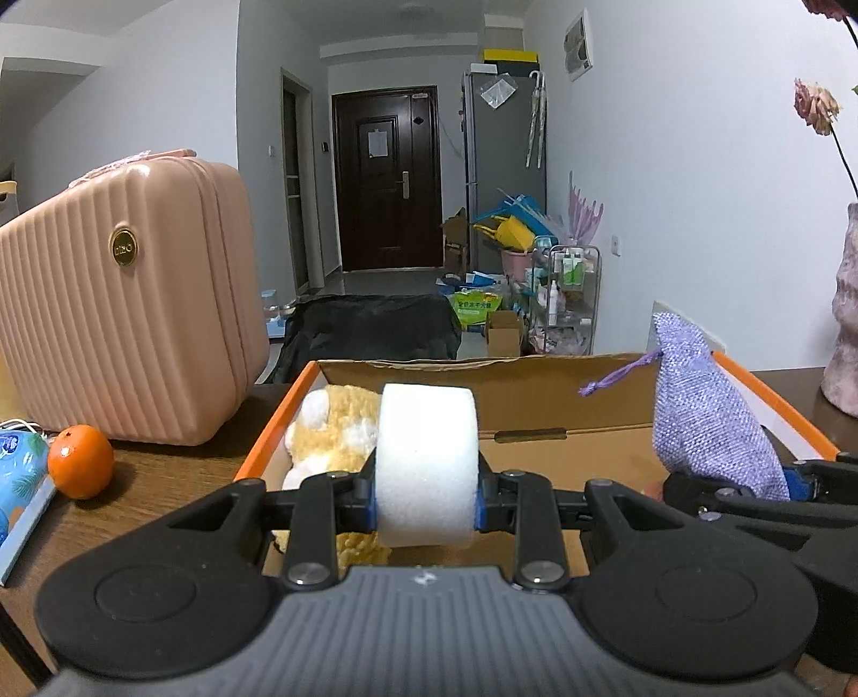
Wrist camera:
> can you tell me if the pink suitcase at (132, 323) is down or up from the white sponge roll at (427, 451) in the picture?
up
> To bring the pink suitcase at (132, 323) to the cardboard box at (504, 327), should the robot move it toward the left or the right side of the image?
right
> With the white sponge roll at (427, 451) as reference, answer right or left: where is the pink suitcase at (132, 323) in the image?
left
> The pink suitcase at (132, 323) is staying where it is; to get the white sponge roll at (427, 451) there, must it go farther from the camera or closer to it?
farther
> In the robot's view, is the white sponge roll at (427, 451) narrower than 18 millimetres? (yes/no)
No.
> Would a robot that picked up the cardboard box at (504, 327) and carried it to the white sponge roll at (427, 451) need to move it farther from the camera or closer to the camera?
closer
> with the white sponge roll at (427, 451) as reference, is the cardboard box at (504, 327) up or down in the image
up
